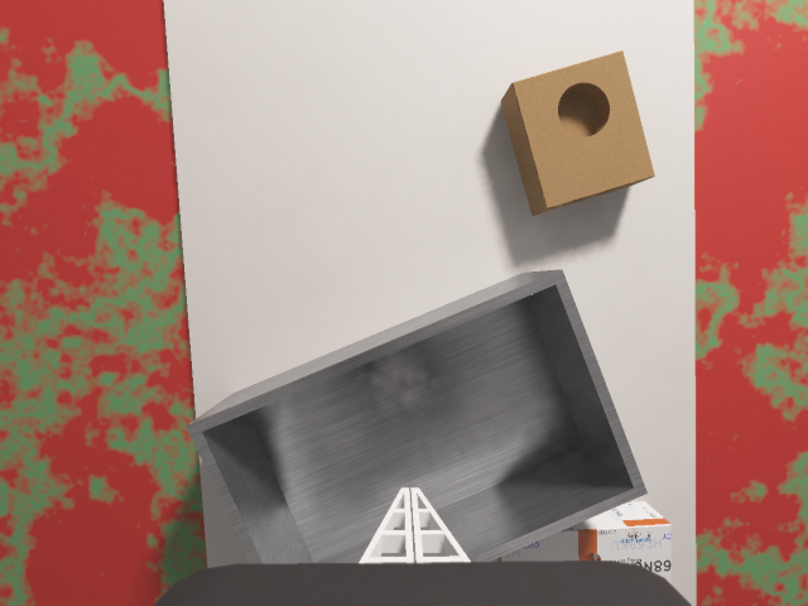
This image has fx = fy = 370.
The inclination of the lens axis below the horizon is 86 degrees.
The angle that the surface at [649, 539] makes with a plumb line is 90 degrees.
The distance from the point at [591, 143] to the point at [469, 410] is 0.16 meters.
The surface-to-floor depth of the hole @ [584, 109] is 0.01 meters.
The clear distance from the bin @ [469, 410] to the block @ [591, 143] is 0.03 meters.
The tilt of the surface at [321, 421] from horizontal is 0 degrees.
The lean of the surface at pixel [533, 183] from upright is 1 degree.
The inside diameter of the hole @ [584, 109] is 0.03 meters.
